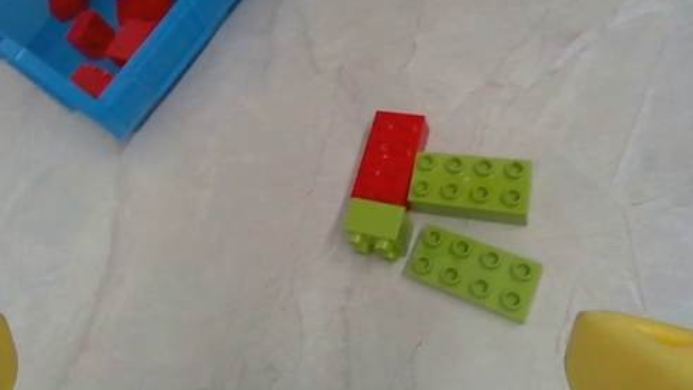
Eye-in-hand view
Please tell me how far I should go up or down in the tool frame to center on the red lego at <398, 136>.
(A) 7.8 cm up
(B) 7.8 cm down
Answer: B
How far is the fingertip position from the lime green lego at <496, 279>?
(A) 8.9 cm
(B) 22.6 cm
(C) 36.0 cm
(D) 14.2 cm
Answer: B
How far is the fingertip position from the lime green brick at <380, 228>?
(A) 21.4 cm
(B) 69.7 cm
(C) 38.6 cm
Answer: A
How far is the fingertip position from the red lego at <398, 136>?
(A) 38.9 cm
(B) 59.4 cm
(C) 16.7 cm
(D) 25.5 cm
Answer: D
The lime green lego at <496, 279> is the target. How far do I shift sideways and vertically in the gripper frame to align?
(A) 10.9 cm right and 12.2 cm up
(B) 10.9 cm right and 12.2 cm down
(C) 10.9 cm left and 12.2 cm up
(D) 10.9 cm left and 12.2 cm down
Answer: B
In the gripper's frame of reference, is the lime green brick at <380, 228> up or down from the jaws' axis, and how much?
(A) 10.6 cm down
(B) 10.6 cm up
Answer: A
